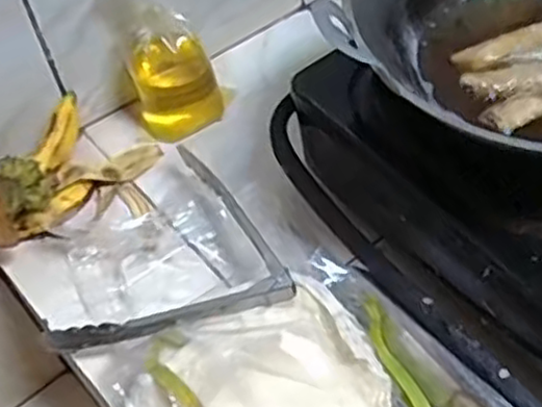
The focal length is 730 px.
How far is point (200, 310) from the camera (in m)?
0.588
